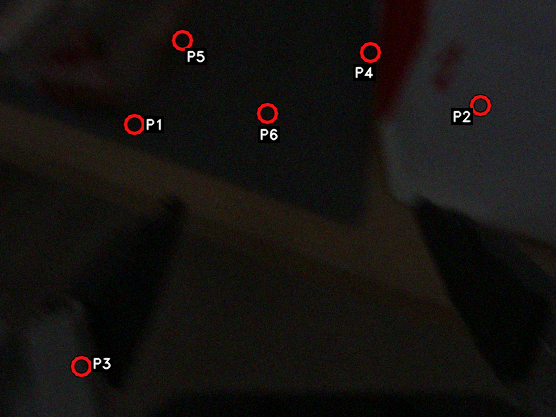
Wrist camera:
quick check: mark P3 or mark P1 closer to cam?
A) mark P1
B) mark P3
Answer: B
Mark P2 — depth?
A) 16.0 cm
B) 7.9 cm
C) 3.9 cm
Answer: A
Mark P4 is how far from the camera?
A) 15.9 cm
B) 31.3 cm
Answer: B
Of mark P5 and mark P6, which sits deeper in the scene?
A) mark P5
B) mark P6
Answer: A
